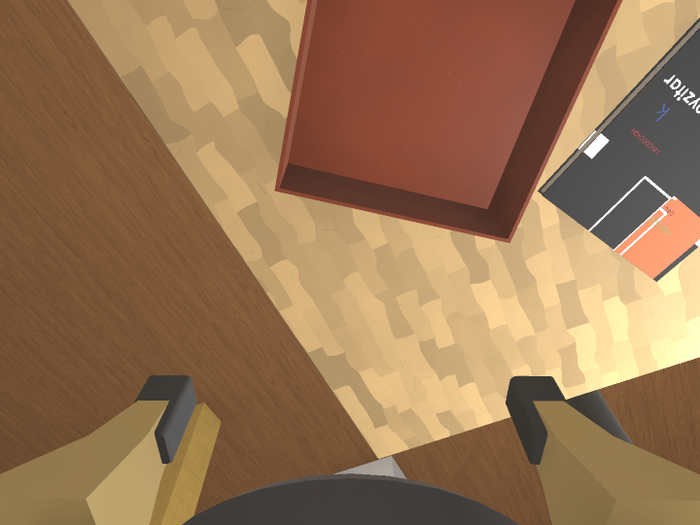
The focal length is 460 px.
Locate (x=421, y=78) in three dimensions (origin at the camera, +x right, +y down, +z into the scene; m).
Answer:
(0.050, -0.128, 0.320)

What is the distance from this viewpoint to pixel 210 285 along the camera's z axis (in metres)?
1.300

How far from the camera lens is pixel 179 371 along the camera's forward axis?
145.8 centimetres

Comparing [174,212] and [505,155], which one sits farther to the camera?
[174,212]

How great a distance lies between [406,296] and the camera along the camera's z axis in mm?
413

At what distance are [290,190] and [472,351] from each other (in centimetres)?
25.0

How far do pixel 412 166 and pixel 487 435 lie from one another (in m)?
1.498

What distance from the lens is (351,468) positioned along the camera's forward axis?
5.567 feet

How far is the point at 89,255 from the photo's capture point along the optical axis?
49.16 inches

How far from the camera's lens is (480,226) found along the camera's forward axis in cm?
33.2

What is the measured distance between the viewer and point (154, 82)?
0.323m

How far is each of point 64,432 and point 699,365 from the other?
2.110 metres

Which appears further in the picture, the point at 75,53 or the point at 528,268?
the point at 75,53

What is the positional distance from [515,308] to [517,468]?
154.4cm

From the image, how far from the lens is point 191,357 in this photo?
1429 millimetres

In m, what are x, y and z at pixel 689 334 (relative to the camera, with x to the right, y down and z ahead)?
(0.322, 0.069, 0.438)

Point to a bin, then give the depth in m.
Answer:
(436, 105), 0.329 m

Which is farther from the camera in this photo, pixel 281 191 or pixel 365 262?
pixel 365 262
